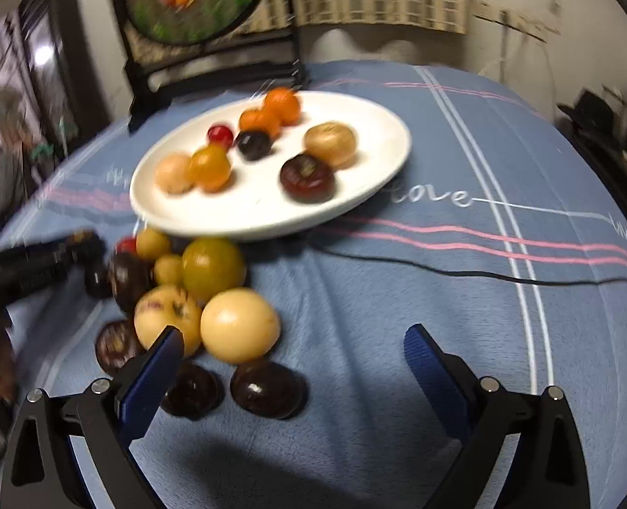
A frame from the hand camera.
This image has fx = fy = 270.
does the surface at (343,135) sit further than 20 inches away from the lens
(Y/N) N
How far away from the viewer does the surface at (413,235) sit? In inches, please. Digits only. 6.8
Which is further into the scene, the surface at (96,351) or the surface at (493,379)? surface at (96,351)
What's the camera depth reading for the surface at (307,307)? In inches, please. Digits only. 5.9
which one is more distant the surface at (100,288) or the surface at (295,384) surface at (100,288)
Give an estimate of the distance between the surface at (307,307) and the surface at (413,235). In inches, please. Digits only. 3.3
